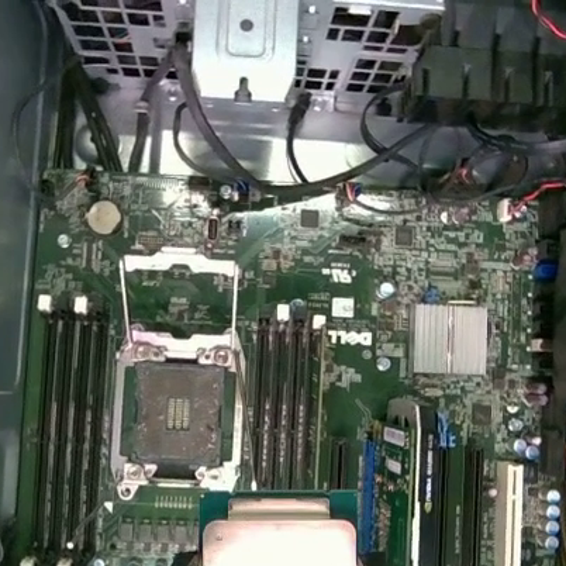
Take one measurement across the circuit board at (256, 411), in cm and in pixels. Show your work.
Actual size ≈ 30.5 cm
Opposite edges: (28, 398), (536, 427)
Apparent size = √((536 − 28)² + (427 − 398)²) = 509 px
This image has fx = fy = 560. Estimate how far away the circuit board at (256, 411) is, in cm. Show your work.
Depth = focal length × actual size ÷ apparent size = 560 × 30.5 ÷ 509 = 33.6 cm
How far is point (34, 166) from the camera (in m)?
0.327
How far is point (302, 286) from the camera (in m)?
0.337
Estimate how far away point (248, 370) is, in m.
0.331
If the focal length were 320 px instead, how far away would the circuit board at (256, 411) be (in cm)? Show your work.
Depth = focal length × actual size ÷ apparent size = 320 × 30.5 ÷ 509 = 19.2 cm
